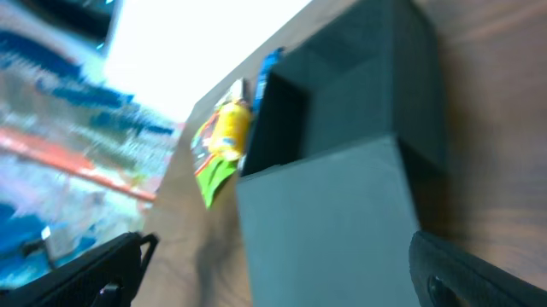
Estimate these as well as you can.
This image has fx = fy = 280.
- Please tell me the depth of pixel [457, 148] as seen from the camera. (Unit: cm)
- 21.9 centimetres
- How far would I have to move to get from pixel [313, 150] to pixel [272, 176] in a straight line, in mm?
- 113 millimetres
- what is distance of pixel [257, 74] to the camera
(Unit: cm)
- 66.5 centimetres
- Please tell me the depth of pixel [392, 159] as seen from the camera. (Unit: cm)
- 17.4 centimetres
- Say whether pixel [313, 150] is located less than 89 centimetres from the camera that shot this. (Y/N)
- Y
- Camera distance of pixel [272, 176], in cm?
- 26.6 centimetres
